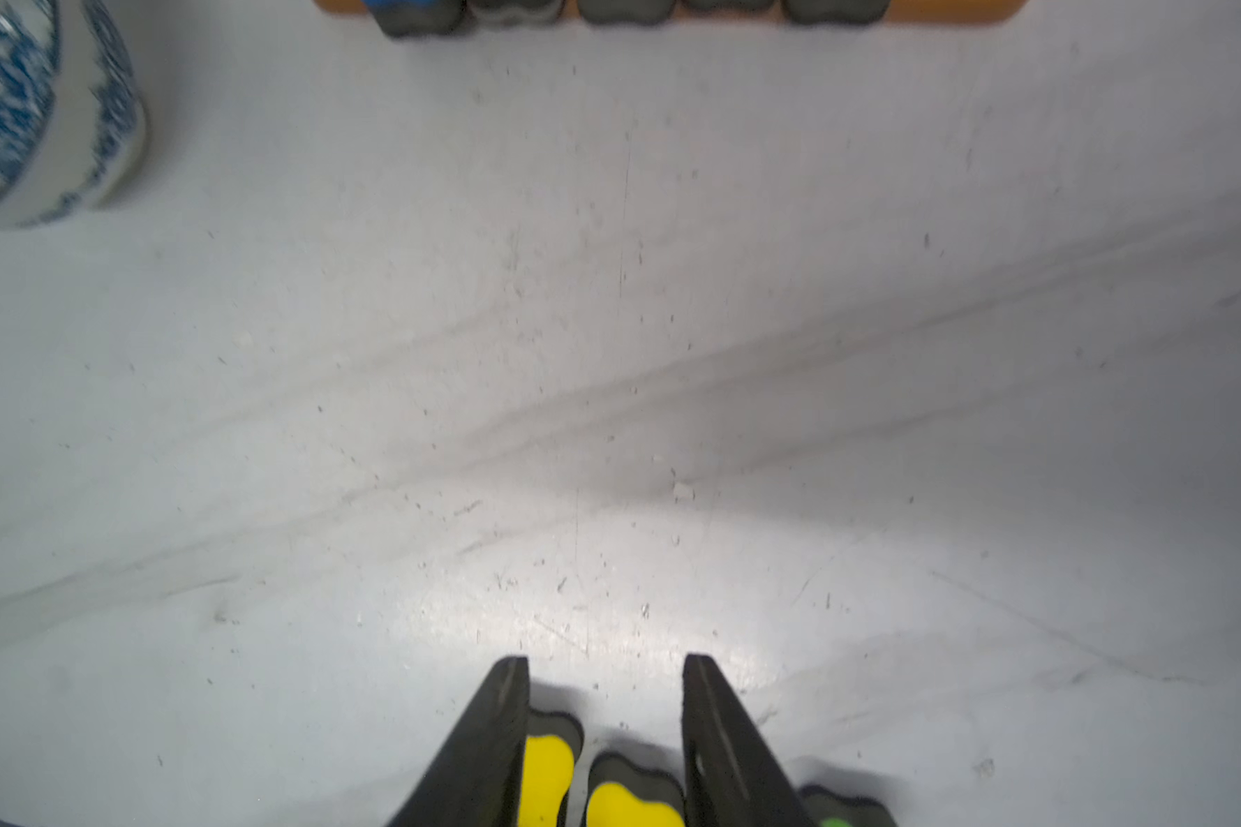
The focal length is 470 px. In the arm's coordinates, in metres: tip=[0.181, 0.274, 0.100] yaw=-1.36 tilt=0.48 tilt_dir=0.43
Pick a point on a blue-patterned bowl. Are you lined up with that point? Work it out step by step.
Blue-patterned bowl: at (47, 108)
Going straight down, the gripper lands at: (633, 551)
Offset right in the image ≈ -0.202 m
Offset up in the image ≈ 0.150 m
Image right, in the arm's axes = (cos(yaw), sin(yaw)) = (cos(-1.36), sin(-1.36)) = (0.209, -0.978)
Image up, in the arm's axes = (-sin(yaw), cos(yaw)) = (0.978, 0.209)
Move = offset right · image right + offset up · image up = -0.202 · (0.209, -0.978) + 0.150 · (0.978, 0.209) = (0.104, 0.229) m
New position = tip + move = (0.181, 0.274) + (0.104, 0.229) = (0.285, 0.503) m
Length of the move = √(0.104² + 0.229²) = 0.252 m
Lined up (within 0.02 m)? 0.252 ≥ 0.02, so no
